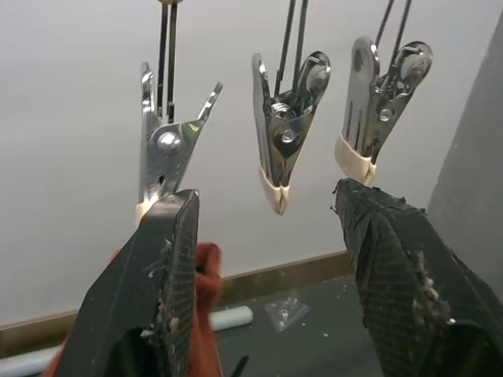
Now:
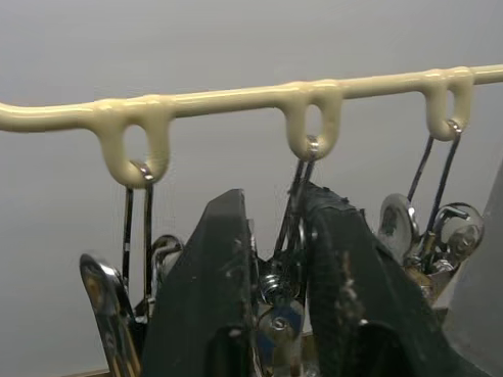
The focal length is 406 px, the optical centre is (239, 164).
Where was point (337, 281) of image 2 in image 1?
on the gripper
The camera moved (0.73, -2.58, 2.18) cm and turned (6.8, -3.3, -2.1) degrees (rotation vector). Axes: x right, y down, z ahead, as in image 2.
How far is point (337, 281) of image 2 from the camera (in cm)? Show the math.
In image 1: it moves with the camera, so can't triangulate
Depth ≈ 6.6 cm
